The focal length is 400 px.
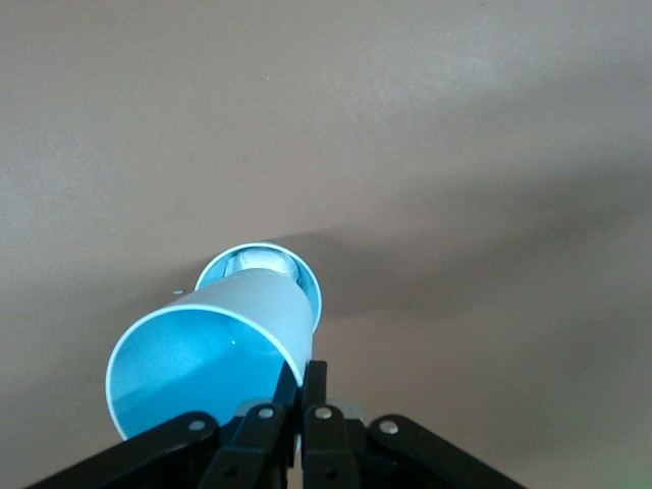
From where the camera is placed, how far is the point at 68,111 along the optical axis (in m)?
0.281

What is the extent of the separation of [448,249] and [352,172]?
104mm

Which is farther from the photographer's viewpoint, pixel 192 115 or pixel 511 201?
pixel 511 201

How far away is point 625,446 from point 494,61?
393 millimetres

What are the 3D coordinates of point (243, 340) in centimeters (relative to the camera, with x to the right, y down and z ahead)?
(-5.0, 5.3, 22.9)

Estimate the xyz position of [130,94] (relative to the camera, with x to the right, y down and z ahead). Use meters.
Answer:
(-0.144, -0.112, 0.284)

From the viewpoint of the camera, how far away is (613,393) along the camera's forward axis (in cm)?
38.1

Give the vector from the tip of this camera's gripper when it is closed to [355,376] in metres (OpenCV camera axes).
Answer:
(0.033, 0.048, 0.177)

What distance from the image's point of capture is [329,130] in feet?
1.005

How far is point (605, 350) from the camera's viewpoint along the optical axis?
1.220 ft

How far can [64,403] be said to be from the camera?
0.314 meters

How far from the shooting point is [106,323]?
308 mm

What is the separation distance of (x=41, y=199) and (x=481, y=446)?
42.8cm

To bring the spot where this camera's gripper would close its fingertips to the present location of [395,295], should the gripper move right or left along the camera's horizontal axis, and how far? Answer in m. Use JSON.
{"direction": "right", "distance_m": 0.067}

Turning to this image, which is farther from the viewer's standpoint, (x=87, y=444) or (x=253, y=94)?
(x=87, y=444)

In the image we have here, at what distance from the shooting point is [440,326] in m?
0.345

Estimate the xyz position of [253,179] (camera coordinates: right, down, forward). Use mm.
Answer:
(-59, -53, 304)

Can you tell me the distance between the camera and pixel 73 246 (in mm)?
296

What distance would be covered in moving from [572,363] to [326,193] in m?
0.282

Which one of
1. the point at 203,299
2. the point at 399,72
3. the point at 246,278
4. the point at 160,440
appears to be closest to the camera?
the point at 160,440

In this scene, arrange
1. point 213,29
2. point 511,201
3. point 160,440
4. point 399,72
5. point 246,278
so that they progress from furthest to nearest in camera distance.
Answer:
1. point 511,201
2. point 399,72
3. point 213,29
4. point 246,278
5. point 160,440

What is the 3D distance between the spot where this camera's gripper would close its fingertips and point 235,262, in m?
0.160

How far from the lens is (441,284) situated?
13.33 inches

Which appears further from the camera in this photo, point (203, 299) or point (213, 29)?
point (213, 29)

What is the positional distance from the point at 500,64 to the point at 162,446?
345 mm

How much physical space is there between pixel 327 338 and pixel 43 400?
9.11 inches

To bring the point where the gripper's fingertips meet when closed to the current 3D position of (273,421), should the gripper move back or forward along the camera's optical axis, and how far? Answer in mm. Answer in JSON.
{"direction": "back", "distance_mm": 49}
